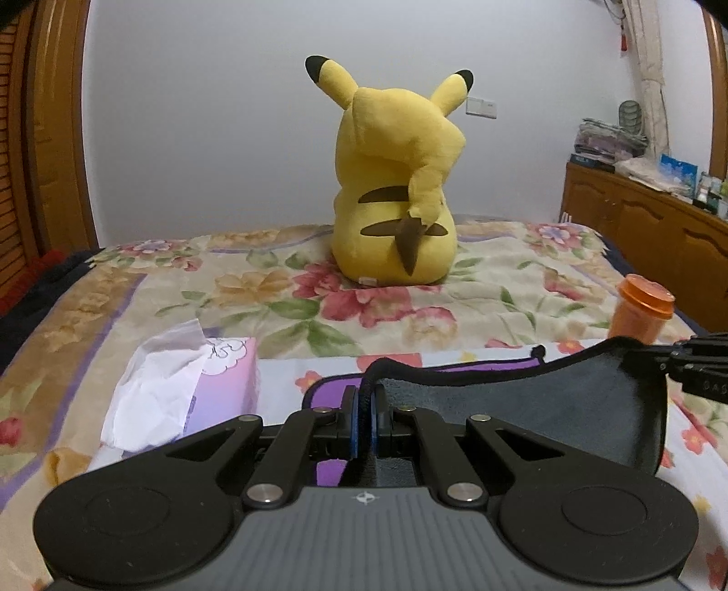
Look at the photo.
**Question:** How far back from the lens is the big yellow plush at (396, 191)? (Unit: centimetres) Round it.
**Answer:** It's about 54 centimetres away.

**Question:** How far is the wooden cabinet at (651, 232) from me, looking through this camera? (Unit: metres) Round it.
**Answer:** Its depth is about 1.07 metres.

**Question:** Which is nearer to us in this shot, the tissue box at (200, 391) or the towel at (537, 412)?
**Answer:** It looks like the towel is nearer.

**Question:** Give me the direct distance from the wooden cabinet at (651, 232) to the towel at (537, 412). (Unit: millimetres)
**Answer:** That's roughly 1489 millimetres.

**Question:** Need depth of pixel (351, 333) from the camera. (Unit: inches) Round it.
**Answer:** 19 inches.

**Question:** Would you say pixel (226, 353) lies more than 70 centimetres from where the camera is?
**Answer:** No.

